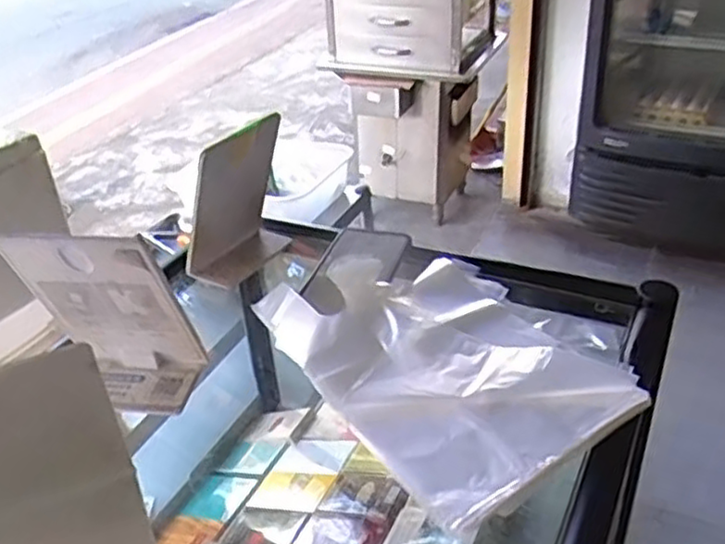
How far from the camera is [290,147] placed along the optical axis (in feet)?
5.967

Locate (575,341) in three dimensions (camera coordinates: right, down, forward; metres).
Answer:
(0.180, 0.059, 0.614)

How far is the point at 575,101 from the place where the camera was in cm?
277.8

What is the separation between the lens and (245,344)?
0.964 meters

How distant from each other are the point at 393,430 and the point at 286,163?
1.367 meters

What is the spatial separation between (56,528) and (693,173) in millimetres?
2389

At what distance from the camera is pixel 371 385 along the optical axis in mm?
560

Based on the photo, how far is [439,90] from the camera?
2856 millimetres

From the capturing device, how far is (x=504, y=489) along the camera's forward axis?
0.475 metres

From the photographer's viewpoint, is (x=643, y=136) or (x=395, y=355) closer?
(x=395, y=355)

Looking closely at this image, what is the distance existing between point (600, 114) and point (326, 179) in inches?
52.64

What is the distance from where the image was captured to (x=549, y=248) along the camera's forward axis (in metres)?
2.752

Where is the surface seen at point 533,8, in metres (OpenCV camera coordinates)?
(0.624, -0.960, 2.635)

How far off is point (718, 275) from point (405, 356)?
2.293 meters

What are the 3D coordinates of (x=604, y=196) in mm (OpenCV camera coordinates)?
(903, -284, 2716)

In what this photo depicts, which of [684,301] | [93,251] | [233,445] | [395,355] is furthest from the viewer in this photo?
[684,301]

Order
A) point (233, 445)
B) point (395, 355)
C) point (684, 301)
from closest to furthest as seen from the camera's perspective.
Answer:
point (395, 355), point (233, 445), point (684, 301)

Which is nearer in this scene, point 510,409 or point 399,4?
point 510,409

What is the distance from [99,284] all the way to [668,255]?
2.427 meters

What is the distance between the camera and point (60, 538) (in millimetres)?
458

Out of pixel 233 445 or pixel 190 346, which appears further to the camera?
pixel 233 445

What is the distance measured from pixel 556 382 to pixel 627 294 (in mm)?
170

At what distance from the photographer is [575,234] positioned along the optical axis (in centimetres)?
277.0
